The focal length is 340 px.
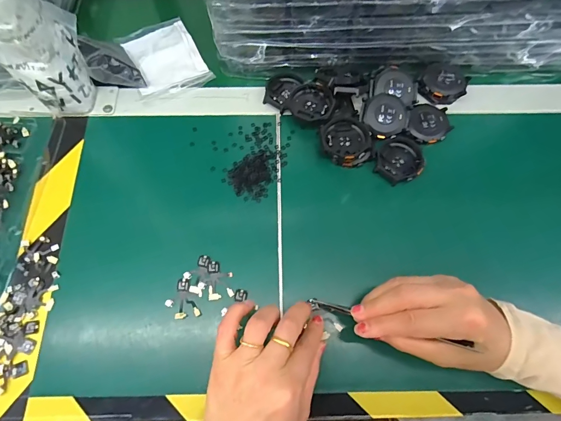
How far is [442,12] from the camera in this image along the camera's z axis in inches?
14.19

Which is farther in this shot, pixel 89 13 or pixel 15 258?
pixel 89 13

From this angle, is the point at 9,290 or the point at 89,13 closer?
the point at 9,290

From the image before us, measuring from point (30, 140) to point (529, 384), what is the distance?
0.519m

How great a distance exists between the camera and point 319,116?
1.226ft

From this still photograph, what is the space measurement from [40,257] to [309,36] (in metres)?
0.359

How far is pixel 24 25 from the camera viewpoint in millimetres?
286

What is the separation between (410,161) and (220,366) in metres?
0.278

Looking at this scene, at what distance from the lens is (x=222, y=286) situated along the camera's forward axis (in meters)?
0.318

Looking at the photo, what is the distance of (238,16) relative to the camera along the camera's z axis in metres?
0.356

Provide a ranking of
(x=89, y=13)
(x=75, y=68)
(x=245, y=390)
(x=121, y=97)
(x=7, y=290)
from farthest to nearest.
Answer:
(x=89, y=13) > (x=121, y=97) > (x=75, y=68) > (x=7, y=290) > (x=245, y=390)

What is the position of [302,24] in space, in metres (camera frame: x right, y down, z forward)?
(0.023, -0.201, 0.372)

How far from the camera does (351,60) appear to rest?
424 mm

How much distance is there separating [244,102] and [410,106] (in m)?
0.186

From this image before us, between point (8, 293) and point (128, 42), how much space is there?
319 mm

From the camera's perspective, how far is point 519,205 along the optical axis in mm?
587

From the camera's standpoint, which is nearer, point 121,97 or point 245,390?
point 245,390

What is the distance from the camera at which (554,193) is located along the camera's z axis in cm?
52.1

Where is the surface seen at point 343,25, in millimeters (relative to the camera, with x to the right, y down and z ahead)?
(69, -203, 378)

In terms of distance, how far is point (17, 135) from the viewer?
376 mm

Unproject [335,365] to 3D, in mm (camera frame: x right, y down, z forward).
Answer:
(47, 134, 297)

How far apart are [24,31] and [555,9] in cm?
51.7

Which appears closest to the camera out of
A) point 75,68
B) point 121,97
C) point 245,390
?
point 245,390
